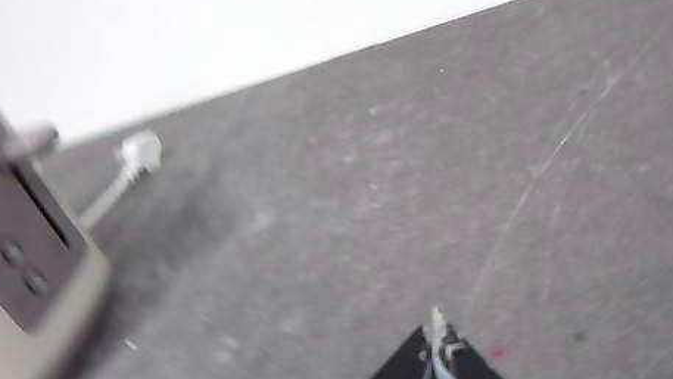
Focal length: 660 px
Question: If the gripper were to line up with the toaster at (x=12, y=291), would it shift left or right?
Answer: left

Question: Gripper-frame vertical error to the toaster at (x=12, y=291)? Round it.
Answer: down: 9 centimeters

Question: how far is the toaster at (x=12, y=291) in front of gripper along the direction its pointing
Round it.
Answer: 20 centimeters

